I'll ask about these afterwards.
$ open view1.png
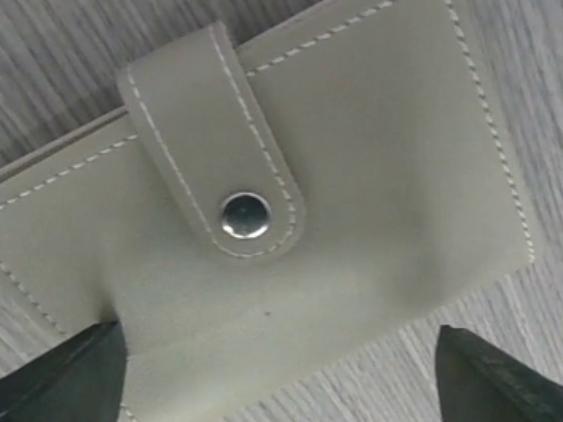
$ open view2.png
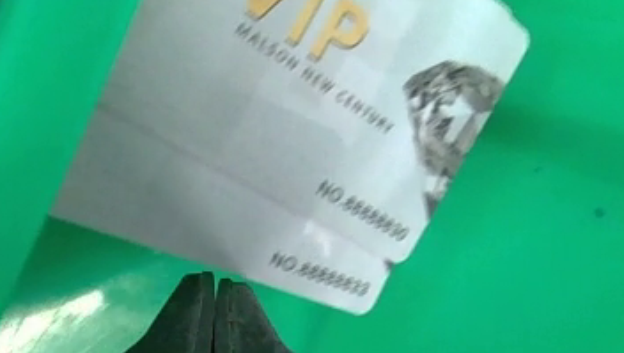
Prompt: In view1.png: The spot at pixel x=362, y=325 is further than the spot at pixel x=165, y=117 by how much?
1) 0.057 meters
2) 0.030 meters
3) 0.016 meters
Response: 2) 0.030 meters

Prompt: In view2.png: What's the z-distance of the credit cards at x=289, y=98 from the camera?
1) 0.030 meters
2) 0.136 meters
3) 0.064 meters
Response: 2) 0.136 meters

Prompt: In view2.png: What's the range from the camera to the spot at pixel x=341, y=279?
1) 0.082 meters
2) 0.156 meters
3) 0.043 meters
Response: 2) 0.156 meters

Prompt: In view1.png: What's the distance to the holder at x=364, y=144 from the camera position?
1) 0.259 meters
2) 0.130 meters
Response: 2) 0.130 meters

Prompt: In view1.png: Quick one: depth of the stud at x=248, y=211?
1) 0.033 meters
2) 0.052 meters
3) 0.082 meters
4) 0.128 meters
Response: 4) 0.128 meters

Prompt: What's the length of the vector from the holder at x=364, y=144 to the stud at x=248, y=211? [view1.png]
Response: 0.025 meters

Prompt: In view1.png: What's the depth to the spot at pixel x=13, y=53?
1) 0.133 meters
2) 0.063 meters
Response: 1) 0.133 meters

